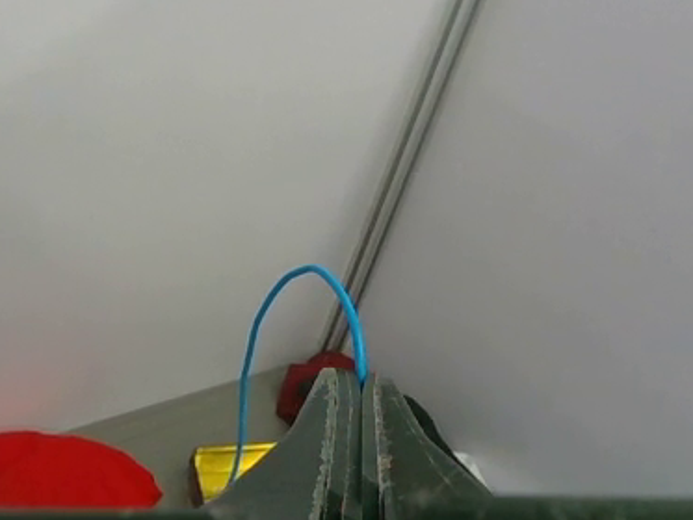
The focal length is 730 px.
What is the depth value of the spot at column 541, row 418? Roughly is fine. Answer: Close to 88 centimetres.
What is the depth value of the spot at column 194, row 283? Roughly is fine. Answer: Close to 87 centimetres.
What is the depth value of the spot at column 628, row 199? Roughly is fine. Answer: Close to 76 centimetres.
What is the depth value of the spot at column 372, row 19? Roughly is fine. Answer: Close to 81 centimetres.
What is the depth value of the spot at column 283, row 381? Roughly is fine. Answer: Close to 104 centimetres.
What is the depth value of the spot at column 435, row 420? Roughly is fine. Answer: Close to 101 centimetres.
